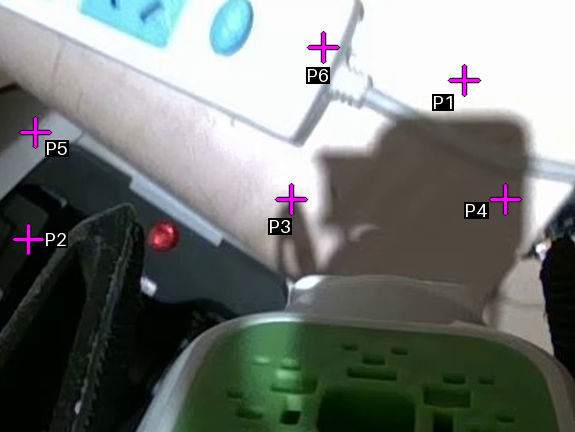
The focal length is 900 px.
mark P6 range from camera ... 31.6 centimeters
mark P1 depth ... 34.8 centimeters
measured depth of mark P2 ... 96.8 centimeters
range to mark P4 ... 34.9 centimeters
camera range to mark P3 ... 35.6 centimeters
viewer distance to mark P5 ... 90.6 centimeters
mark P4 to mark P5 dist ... 65.5 centimeters
